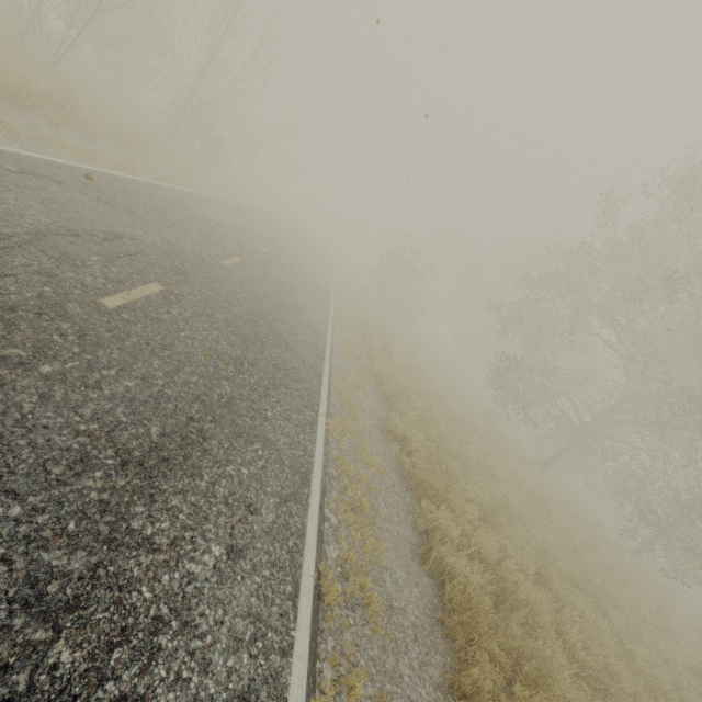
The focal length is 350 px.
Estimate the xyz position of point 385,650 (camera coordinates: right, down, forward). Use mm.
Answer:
(371, 3225, 3773)

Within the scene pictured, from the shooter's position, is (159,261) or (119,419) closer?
(119,419)

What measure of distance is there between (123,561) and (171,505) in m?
0.60

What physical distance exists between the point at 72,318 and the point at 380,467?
5.52 meters

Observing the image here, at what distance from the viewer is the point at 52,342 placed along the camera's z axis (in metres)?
3.51

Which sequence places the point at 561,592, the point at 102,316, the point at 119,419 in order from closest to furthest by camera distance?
the point at 119,419 → the point at 102,316 → the point at 561,592

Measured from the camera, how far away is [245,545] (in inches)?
131

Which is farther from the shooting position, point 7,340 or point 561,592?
point 561,592

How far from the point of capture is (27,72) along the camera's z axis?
32.2 feet

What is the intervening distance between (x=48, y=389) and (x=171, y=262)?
4524 mm

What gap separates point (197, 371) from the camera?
4844 millimetres

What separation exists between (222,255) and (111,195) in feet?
8.97

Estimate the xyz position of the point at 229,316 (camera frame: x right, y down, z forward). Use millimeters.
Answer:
(-2401, -684, 6953)

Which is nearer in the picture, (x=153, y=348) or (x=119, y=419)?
(x=119, y=419)

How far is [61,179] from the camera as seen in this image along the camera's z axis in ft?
21.9

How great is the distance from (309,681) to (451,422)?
11.6m

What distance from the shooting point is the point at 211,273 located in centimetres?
802

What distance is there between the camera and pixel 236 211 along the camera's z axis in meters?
17.1

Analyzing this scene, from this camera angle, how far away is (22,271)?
400 centimetres

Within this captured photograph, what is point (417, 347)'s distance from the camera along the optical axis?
23.2 metres

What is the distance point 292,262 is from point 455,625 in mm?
14677

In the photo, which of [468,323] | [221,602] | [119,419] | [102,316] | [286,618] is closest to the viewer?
[221,602]
